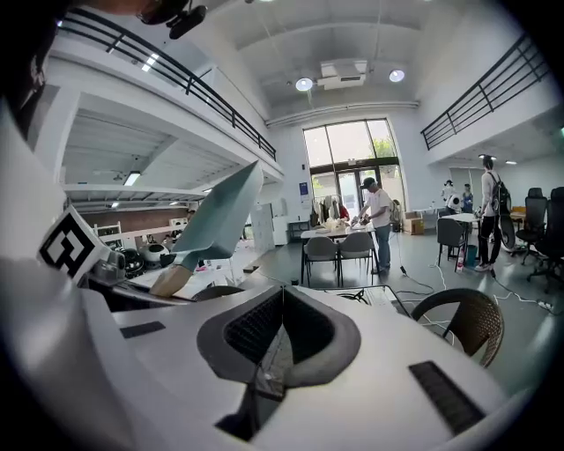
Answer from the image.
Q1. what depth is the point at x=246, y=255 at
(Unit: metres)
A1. 4.41 m

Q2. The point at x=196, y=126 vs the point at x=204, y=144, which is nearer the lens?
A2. the point at x=196, y=126

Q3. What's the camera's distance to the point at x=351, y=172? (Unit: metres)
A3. 4.42 m

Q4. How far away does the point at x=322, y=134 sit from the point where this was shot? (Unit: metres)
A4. 4.60 m

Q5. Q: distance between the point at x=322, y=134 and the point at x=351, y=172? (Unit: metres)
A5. 1.88 m

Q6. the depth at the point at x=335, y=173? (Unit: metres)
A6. 4.59 m

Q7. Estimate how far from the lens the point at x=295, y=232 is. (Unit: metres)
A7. 4.94 m

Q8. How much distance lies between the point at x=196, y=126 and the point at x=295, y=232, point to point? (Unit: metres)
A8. 4.26 m

